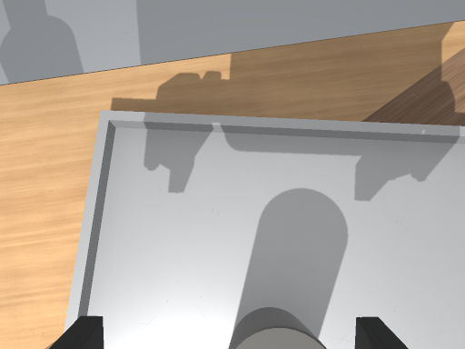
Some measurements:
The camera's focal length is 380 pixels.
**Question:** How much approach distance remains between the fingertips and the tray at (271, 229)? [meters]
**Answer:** About 0.096 meters.

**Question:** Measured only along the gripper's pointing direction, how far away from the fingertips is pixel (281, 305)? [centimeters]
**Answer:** About 8.0 centimeters.

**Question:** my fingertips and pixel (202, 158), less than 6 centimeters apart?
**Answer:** No.

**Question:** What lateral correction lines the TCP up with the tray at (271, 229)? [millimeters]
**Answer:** Right by 25 millimeters.

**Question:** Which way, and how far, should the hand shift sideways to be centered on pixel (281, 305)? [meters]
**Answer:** Right by 0.030 meters.

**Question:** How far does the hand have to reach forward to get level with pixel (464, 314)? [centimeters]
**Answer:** About 7.4 centimeters.

